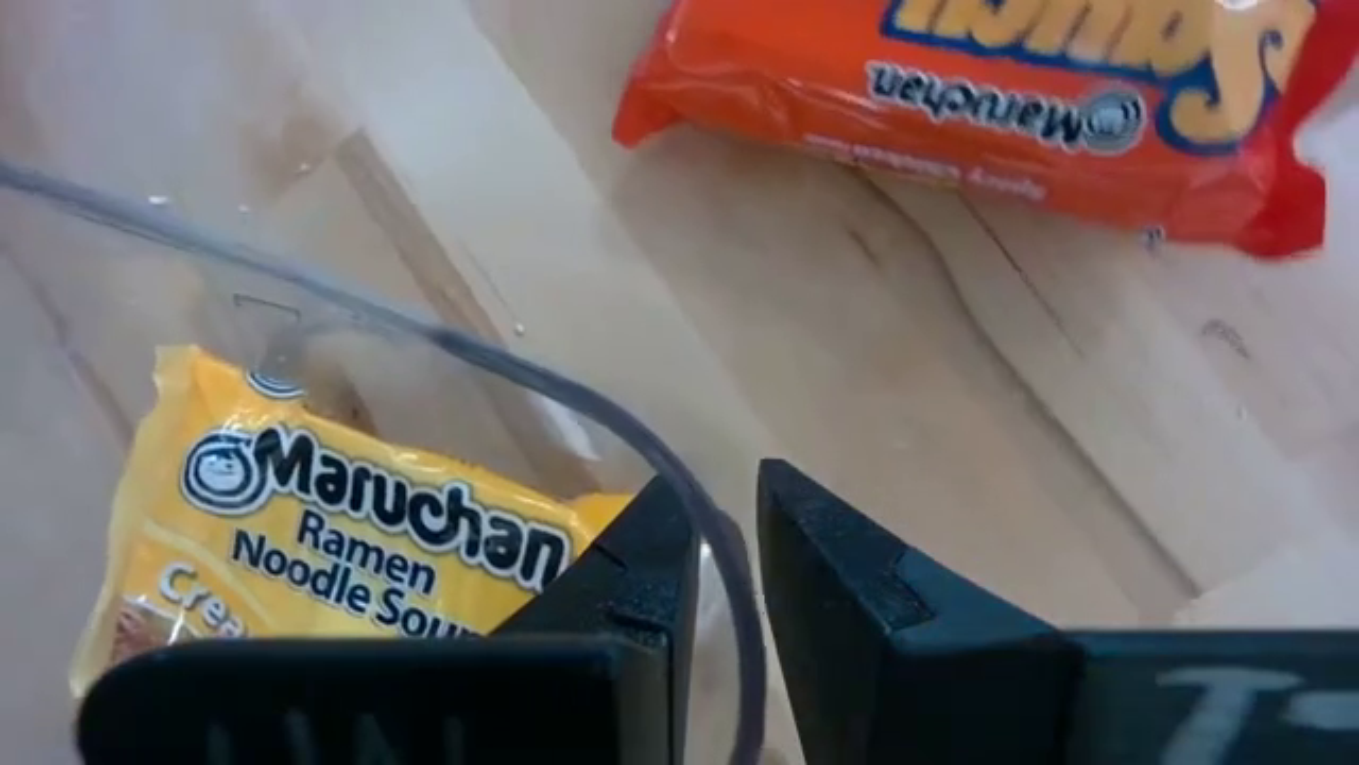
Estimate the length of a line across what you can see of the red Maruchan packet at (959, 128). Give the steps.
Actual span ≈ 13.4 cm
Opposite edges: (614, 128), (1296, 128)
Span in pixels = 1296 - 614 = 682 px
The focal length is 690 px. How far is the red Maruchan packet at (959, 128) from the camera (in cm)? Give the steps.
Depth = focal length × actual span / span in pixels = 690 × 13.4 / 682 = 13.6 cm
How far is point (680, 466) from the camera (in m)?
0.176
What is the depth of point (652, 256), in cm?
17.8
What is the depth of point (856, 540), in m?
0.076
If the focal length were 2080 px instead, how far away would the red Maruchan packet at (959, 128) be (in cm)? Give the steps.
Depth = focal length × actual span / span in pixels = 2080 × 13.4 / 682 = 40.9 cm
